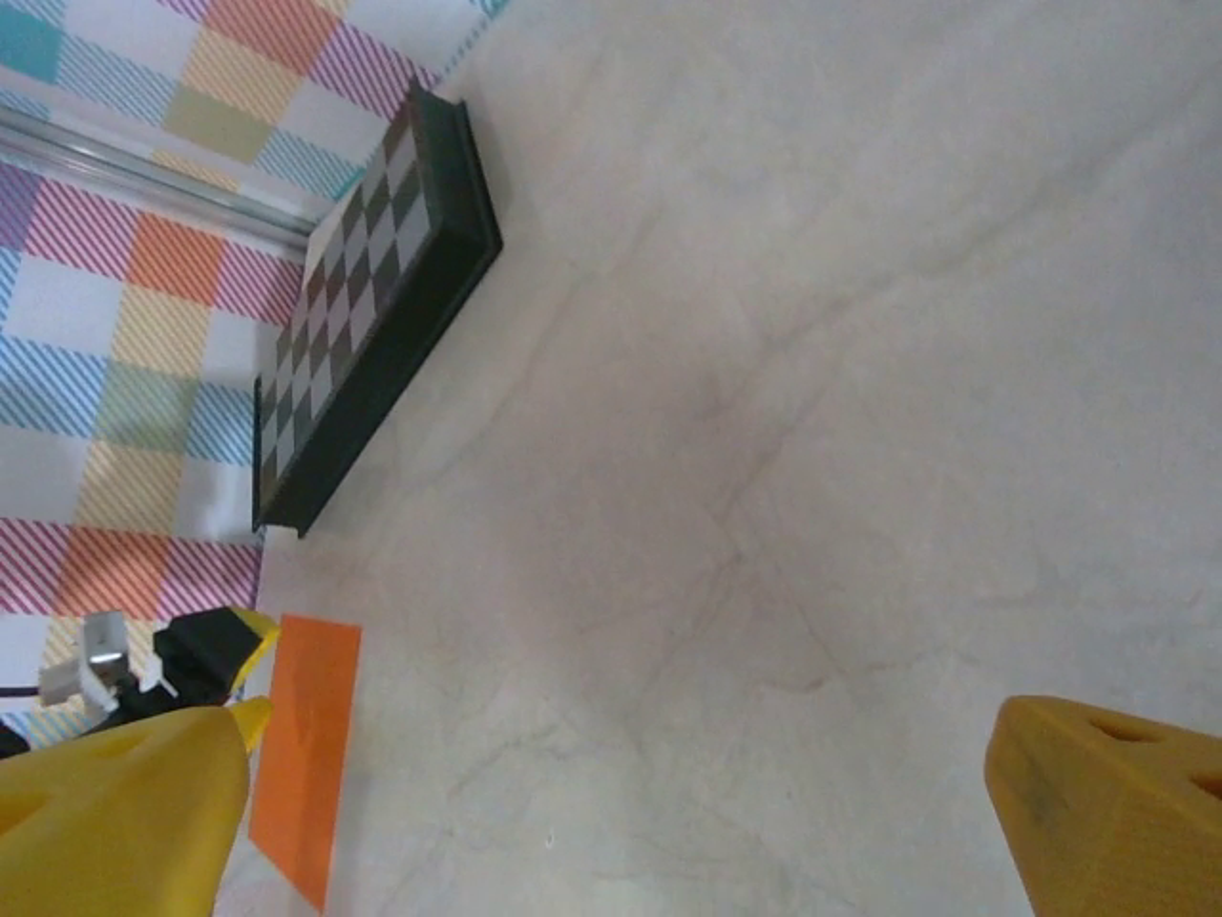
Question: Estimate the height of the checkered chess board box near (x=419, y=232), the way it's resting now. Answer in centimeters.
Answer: 4.2 centimeters

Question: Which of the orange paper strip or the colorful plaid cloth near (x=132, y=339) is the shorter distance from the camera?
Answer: the orange paper strip

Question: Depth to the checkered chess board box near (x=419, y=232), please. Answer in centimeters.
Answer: 47.9 centimeters

